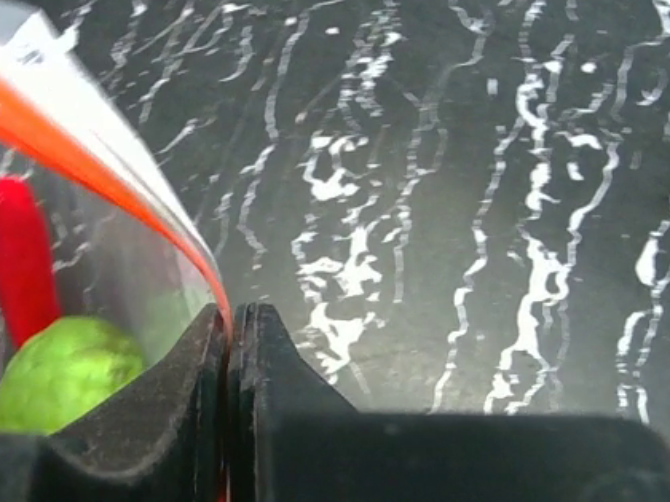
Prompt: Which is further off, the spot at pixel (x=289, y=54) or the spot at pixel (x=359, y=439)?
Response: the spot at pixel (x=289, y=54)

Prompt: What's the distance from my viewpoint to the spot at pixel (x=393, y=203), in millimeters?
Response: 400mm

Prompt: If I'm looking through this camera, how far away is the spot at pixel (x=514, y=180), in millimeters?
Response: 406mm

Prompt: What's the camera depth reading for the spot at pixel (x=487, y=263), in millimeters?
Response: 394mm

